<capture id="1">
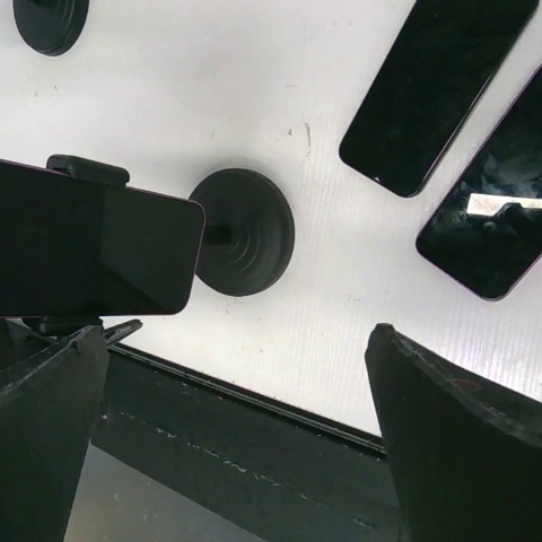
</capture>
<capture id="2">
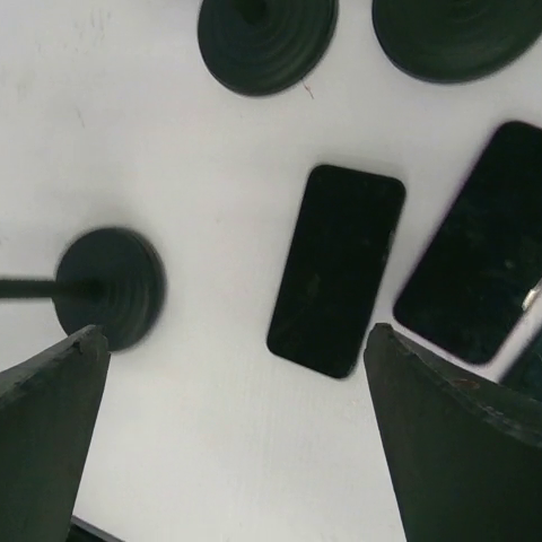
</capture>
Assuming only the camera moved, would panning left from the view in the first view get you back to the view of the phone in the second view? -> yes
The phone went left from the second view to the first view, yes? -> yes
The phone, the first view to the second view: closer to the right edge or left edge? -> right edge
